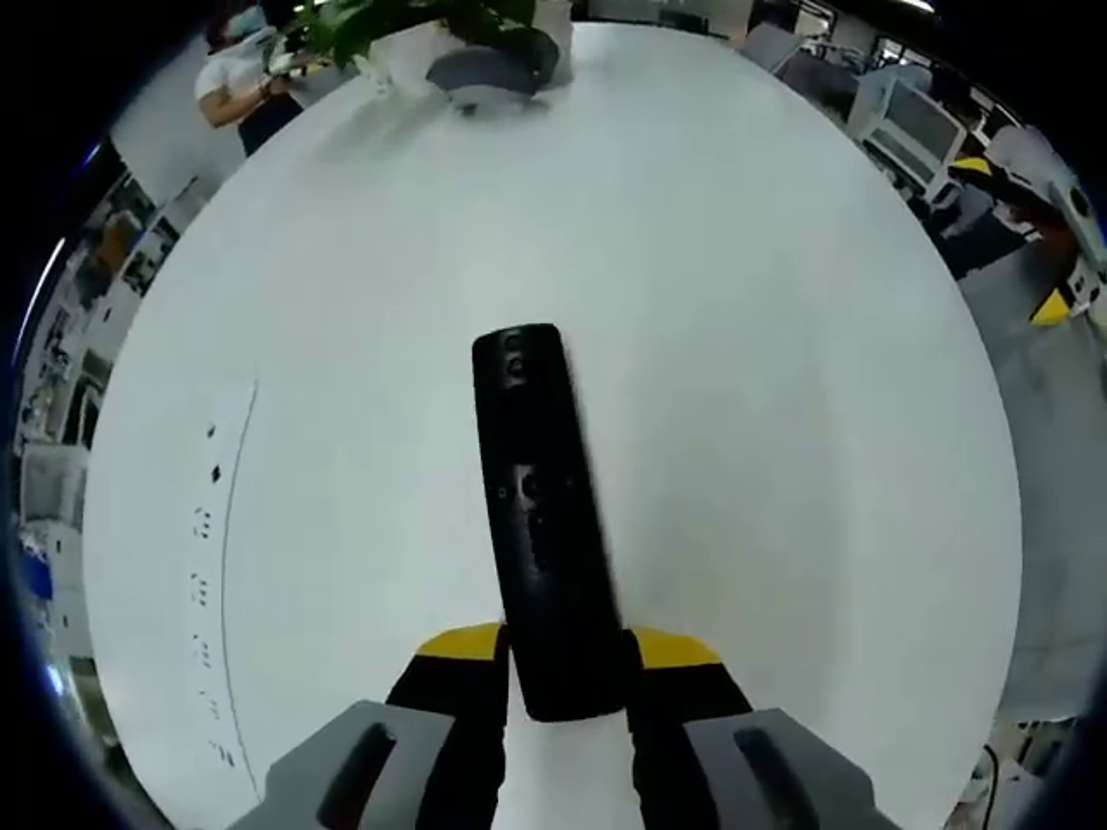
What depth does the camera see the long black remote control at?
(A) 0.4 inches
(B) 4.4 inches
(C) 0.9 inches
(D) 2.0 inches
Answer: B
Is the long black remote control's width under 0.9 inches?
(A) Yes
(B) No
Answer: B
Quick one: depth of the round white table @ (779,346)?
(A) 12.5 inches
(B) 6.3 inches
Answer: B
